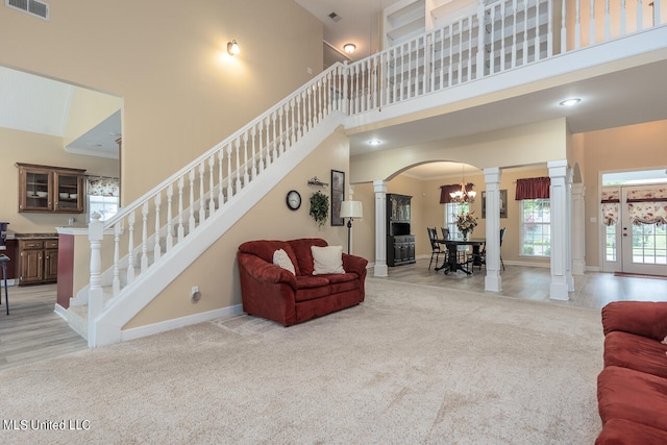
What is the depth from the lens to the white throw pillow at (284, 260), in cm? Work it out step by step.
Edges: (275, 250), (295, 275)
Actual span parallel to the image plane ≈ 37.8 cm
Apparent span = √((295 - 275)² + (275 - 250)²) = 32 px
Focal length ≈ 320 px
Depth = focal length × actual span / apparent span = 320 × 37.8 / 32 = 378.0 cm
